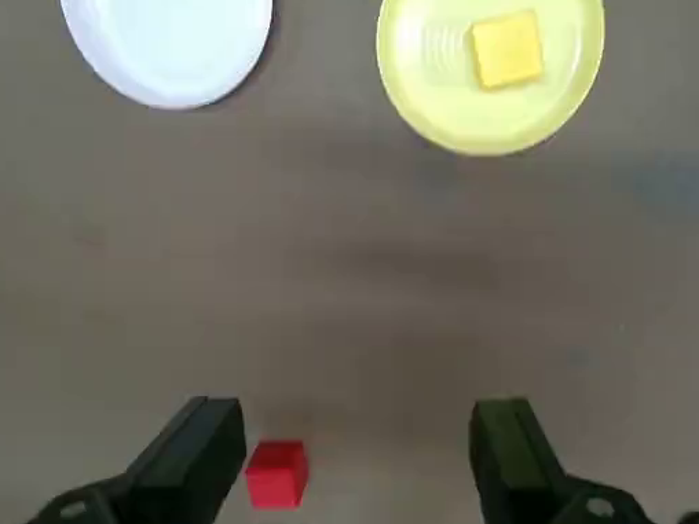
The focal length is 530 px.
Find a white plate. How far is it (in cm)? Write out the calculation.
Pixel: (165, 0)
Opposite edges: (62, 8), (273, 8)
Size in the image = 273 - 62 = 211 px
Actual size ≈ 18.4 cm
Depth = focal length · actual size / size in the image = 530 · 18.4 / 211 = 46.2 cm
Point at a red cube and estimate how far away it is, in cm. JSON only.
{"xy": [277, 473], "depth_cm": 53.1}
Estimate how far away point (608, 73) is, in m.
0.45
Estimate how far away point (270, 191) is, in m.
0.50
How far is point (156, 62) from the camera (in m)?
0.47
